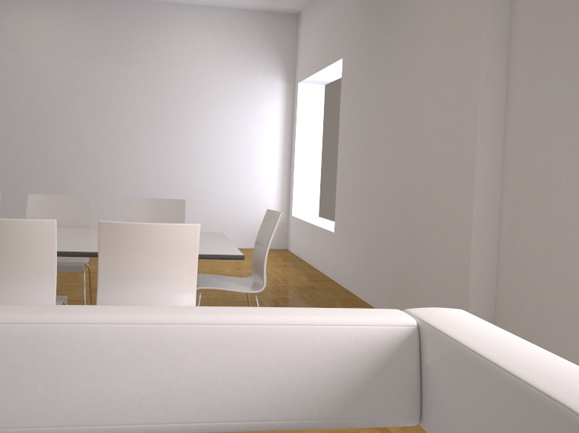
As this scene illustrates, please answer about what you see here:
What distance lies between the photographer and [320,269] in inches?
310

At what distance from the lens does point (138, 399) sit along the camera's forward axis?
149 centimetres

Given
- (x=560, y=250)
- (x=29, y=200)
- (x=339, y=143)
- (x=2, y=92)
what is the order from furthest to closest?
1. (x=2, y=92)
2. (x=339, y=143)
3. (x=29, y=200)
4. (x=560, y=250)

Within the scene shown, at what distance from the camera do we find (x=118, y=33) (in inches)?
359

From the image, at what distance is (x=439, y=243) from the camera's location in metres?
4.61

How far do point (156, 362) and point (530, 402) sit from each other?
0.80 meters

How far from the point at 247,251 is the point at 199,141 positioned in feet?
5.66

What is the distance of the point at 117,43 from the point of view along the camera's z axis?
912cm

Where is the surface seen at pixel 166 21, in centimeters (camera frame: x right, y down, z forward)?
(-176, -278, 923)

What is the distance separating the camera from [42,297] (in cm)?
310

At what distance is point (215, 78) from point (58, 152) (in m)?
2.44

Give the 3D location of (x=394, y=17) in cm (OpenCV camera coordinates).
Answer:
(91, -172, 559)

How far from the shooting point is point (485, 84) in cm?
409

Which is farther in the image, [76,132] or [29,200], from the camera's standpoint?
[76,132]

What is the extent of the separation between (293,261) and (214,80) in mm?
2927

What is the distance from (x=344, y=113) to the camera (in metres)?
7.04

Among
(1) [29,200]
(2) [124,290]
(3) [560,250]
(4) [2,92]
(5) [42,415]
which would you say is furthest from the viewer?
(4) [2,92]

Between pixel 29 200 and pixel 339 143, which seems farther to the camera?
pixel 339 143

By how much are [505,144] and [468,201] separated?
0.42m

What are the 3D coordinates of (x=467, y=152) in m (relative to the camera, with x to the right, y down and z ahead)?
(1.15, -0.42, 4.23)

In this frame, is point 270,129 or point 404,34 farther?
point 270,129

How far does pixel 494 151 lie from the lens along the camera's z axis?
4138 mm

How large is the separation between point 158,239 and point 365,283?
3389 millimetres
